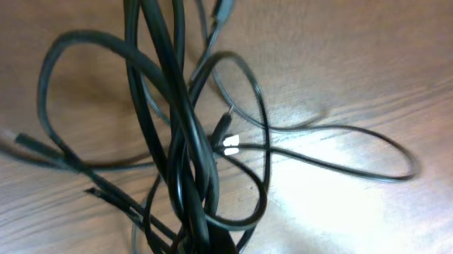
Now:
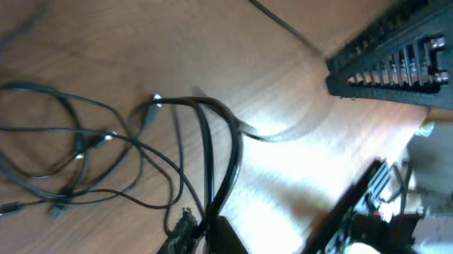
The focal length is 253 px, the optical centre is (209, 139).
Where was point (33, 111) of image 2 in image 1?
out of view
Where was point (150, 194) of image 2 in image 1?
[86, 236]
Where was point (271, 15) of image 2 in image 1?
out of view
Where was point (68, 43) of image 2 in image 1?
out of view
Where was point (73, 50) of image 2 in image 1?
out of view
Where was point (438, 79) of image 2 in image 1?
out of view
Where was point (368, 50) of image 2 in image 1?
moved
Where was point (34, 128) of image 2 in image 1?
out of view
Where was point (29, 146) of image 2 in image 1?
out of view
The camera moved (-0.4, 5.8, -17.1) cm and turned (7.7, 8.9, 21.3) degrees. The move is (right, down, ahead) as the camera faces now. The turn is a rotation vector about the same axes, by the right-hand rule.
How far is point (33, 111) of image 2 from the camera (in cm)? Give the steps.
Same point in image 1: out of view, so can't triangulate
Depth by eye ≈ 26.6 cm
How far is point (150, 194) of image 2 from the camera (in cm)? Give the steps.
Same point in image 1: (86, 236)
Lens distortion: small
Corrected for the turn = (86, 236) rotated by (-7.7, -8.9, -21.3) degrees = (81, 341)
Shift in y = 341 − 194 = 147 px
Pixels from centre = 341 − 139 = 202 px
Depth = (focal length × move down − pixels from centre × move ahead) / shift = (253 × 5.8 − 202 × (-17.1)) / 147 = (1467.4 − (-3454.2)) / 147 = 4921.6 / 147 = 33.5 cm
